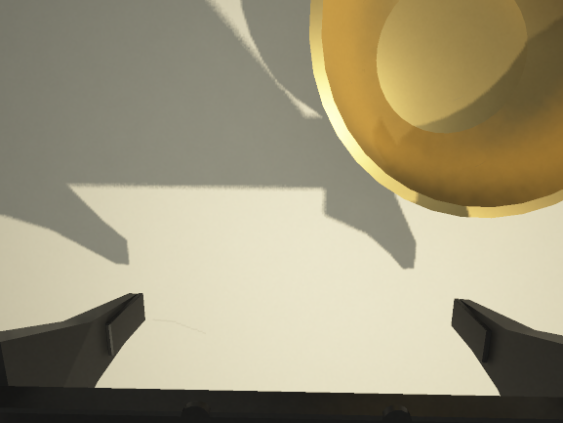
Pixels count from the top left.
Lining the jaws up with the bowl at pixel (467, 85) requires a translation of 5.7 cm to the right and 7.4 cm up.
Along the tool axis, the bowl sits beyond the tool tip by 1.3 cm.
The Euclidean distance from the gripper fingertips to the spot at pixel (387, 27) is 9.7 cm.
Centering the claw on the spot at pixel (40, 72) means moving it 9.0 cm to the left and 7.9 cm up.
The spot at pixel (298, 79) lies roughly 7.9 cm from the fingertips.
Only counting the approach direction, the spot at pixel (40, 72) is forward of the fingertip plane by 1.7 cm.
